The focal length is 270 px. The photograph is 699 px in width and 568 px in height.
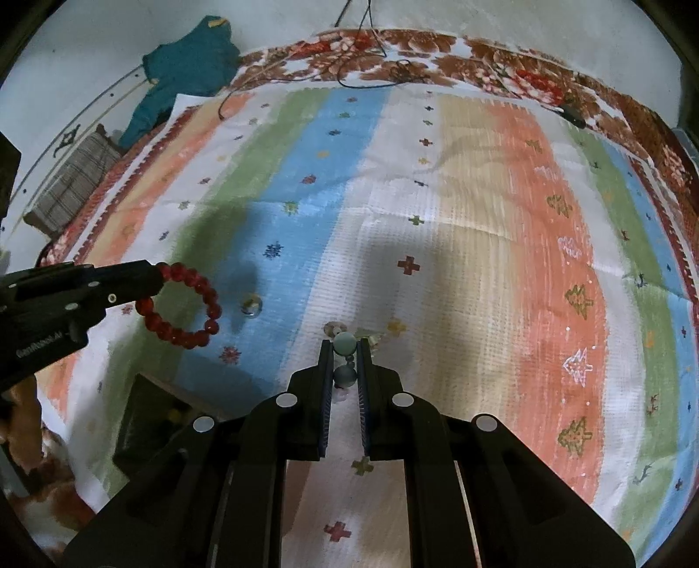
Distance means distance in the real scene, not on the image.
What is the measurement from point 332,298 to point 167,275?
0.459ft

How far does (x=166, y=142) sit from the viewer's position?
1.638 feet

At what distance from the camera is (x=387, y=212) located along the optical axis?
0.27 m

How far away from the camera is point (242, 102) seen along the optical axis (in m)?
0.50

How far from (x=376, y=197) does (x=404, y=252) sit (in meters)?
0.08

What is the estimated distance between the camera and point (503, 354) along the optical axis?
7.62 inches

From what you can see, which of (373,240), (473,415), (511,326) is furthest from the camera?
(373,240)

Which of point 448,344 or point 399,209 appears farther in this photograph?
point 399,209

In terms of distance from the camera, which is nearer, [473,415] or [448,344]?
[473,415]

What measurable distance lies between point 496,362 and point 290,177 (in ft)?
1.05

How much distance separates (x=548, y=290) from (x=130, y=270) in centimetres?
33.8

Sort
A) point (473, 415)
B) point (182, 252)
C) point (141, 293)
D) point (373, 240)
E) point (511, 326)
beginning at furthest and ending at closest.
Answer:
point (182, 252)
point (373, 240)
point (511, 326)
point (473, 415)
point (141, 293)

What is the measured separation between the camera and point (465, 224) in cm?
25.5

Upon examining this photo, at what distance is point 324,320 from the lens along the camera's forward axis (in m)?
0.23

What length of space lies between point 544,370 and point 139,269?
31.2 cm

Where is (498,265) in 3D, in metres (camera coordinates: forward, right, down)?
(0.230, 0.143, -0.020)

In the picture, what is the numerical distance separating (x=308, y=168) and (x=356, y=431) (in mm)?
313

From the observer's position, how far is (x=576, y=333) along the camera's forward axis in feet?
0.61

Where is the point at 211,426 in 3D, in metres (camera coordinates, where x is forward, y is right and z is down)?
(0.062, -0.040, 0.040)

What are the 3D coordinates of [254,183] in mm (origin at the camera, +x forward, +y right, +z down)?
(337, -130, -141)

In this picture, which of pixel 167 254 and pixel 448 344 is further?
pixel 167 254

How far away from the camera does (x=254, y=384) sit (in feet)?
0.69

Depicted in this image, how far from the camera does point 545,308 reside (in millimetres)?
204
